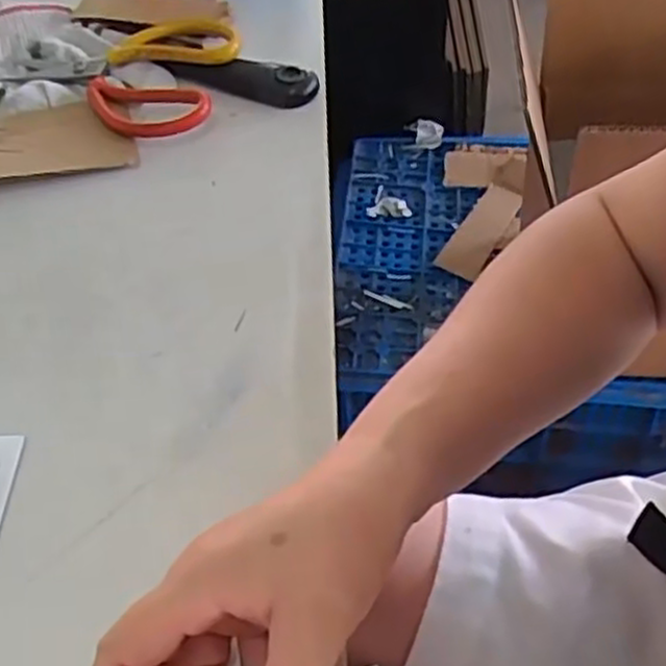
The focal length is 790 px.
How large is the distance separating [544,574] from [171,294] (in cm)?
24.9

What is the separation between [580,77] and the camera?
0.85 metres

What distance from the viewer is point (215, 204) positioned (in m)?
0.50

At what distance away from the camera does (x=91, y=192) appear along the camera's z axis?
50.9 cm

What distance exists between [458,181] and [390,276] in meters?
0.19

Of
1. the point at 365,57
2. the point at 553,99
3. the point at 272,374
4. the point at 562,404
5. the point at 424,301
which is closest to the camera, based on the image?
the point at 562,404

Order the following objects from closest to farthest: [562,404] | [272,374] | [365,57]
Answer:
[562,404] < [272,374] < [365,57]

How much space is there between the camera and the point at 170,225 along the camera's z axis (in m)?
0.49

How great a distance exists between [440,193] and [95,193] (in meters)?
0.65

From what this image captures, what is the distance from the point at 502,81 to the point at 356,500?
169.8 centimetres

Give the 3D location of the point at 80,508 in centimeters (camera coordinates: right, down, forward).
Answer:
(-11.7, 8.1, 36.7)

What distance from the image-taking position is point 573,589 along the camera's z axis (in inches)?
15.56

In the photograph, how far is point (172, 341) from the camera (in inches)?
16.73

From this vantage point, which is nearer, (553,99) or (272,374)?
(272,374)

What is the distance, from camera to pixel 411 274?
99.5 cm

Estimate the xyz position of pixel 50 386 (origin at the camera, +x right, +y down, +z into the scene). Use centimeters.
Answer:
(-14.9, 2.8, 41.7)

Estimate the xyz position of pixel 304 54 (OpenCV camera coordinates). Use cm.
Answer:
(-2.6, -25.6, 73.3)

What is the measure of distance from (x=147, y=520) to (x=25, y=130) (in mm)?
316

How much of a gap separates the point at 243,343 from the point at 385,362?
1.576 feet

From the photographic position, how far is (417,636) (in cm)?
38.1

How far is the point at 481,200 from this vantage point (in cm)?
104.5

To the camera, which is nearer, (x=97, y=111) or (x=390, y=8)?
(x=97, y=111)

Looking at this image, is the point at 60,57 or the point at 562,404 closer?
the point at 562,404
